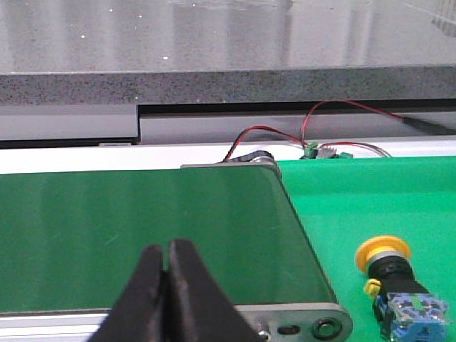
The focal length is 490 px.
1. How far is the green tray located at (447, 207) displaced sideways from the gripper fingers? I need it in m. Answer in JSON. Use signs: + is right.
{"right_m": 0.255}
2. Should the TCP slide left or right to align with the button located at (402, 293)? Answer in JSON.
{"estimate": "right"}
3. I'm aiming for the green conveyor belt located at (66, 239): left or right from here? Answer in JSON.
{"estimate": "left"}
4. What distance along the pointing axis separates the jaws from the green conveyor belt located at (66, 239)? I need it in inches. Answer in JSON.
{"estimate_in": 6.9}
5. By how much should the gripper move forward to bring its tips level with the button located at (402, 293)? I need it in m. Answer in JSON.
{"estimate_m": 0.167}
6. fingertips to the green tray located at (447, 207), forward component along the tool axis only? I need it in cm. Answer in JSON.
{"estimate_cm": 30.9}
